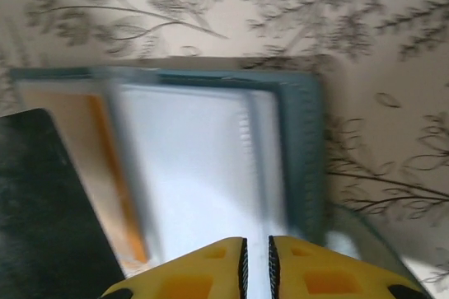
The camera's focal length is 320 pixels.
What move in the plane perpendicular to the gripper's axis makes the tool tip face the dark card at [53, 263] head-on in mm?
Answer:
left: 73 millimeters and down: 20 millimeters
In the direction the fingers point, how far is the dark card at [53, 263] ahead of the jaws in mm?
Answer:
13 millimeters
